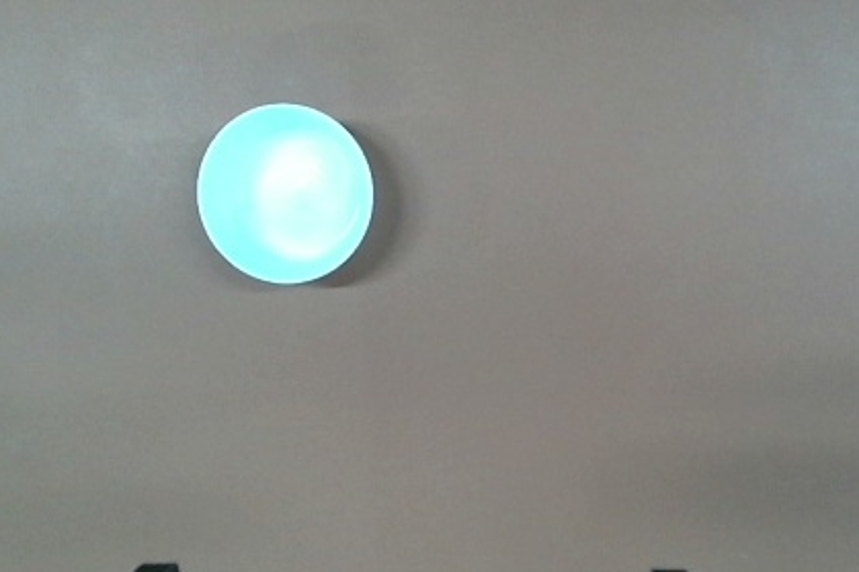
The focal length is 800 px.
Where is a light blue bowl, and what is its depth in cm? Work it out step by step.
Position in the image: (285, 183)
Endpoints: (284, 103), (284, 283)
Size in pixels = 283 - 103 = 180 px
Physical size: about 12.3 cm
Distance from the camera = focal length * physical size / size in pixels = 800 * 12.3 / 180 = 54.7 cm
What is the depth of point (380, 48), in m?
0.558
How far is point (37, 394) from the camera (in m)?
0.600
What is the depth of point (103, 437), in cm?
60.1
